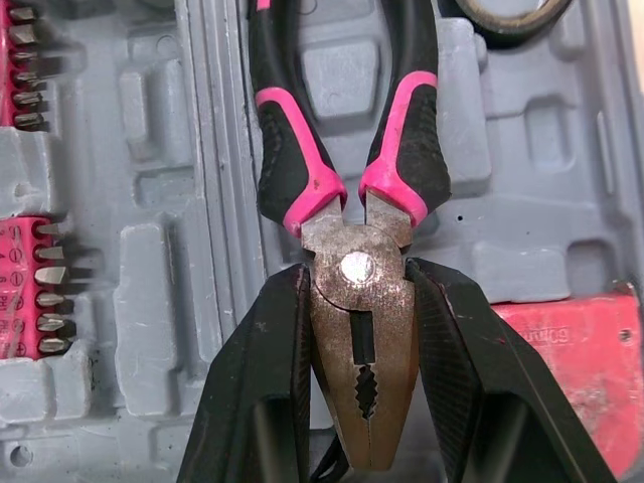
Prompt: Depth estimate for point [248, 150], please. Measure in metres.
Response: It's roughly 0.130 m from the lens.

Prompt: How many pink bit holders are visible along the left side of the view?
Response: There are two pink bit holders on the left.

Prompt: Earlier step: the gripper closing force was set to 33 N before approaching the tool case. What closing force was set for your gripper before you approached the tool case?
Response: The closing force was set to 33 N.

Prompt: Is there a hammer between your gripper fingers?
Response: No, it's a pair of pliers.

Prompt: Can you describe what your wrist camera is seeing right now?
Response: A grey moulded plastic tool case lies open below you, with a tool that has black and pink handles between your dark gripper fingers. Pink holders of metal screwdriver bits are along the left side. A reddish-pink object sits on the right, and part of a dark ring-shaped item shows at the top.

